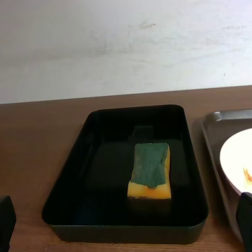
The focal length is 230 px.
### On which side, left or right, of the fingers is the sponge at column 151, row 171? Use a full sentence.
To line up with the sponge at column 151, row 171, the gripper must shift right.

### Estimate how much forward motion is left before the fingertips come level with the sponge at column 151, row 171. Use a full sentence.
The remaining forward travel before the fingers are even with the sponge at column 151, row 171 is 0.180 m.

